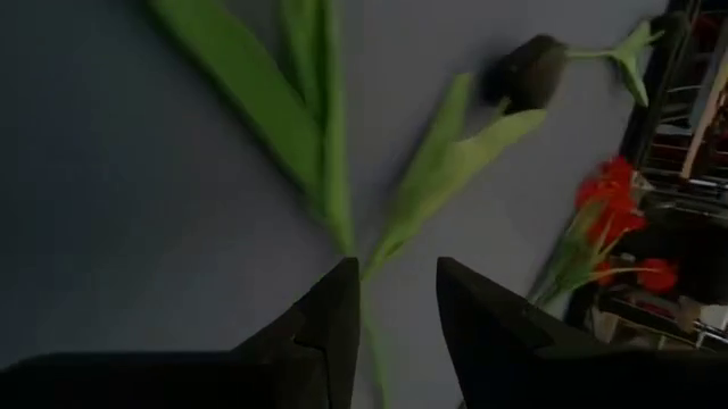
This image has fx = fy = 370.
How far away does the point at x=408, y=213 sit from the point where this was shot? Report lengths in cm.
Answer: Roughly 17.4 cm.
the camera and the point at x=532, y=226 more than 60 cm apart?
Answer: Nope.
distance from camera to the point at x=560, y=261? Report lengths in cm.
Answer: Roughly 37.1 cm.
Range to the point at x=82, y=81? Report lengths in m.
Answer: Roughly 0.087 m.
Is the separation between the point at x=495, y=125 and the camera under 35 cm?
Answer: Yep.
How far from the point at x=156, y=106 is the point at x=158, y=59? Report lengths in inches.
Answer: Roughly 0.5 in.
